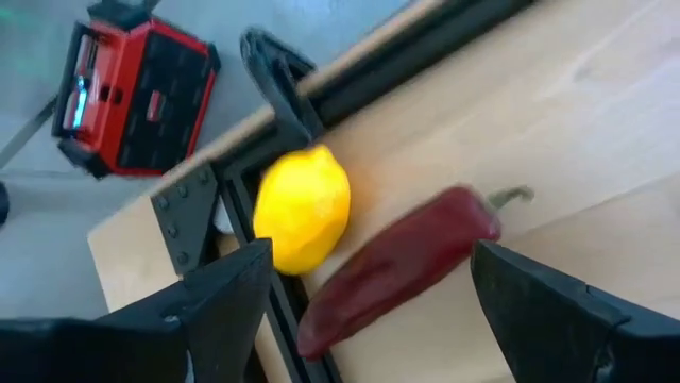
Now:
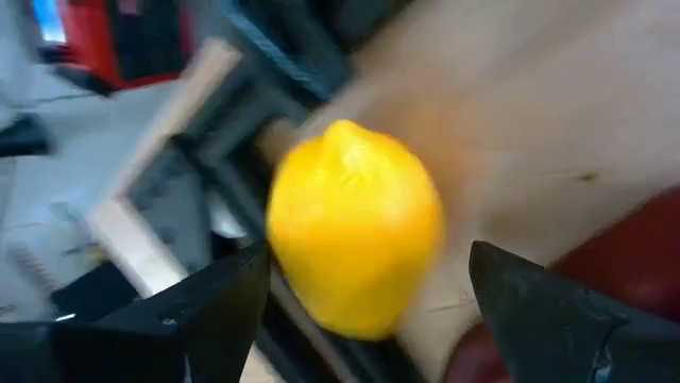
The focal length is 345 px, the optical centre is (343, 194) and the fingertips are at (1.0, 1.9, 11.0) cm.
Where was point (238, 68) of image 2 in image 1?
[271, 119]
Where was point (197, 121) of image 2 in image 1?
[231, 151]
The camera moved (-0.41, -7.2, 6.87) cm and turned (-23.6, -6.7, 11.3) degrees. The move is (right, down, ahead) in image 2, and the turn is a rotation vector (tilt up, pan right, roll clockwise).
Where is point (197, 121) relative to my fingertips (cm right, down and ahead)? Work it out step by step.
Same point in image 1: (231, 151)
Lens distortion: small
Without the rotation = (231, 151) rotated by (23.6, 6.7, -11.3) degrees = (241, 18)
Shift in y = 18 − 121 = -103 px
Pixels from centre = 18 − 194 = -176 px
Depth = (focal length × move down − pixels from centre × move ahead) ÷ shift = (345 × (-7.2) − (-176) × 6.87) ÷ (-103) = (-2484 − (-1209.12)) ÷ (-103) = -1274.88 ÷ (-103) = 12.4 cm
Right of the camera = (x − centre x) × depth ÷ focal length = (197 − 343) × 12.4 ÷ 345 = -5.2 cm
Down from the camera = (y − centre y) × depth ÷ focal length = (121 − 194) × 12.4 ÷ 345 = -2.6 cm
Offset = (right, down, depth) − fingertips = (-5.2, -2.6, 12.4) − (1.0, 1.9, 11.0) = (-6.2, -4.5, 1.4) cm
If I closed now, would that point be between the fingertips? no
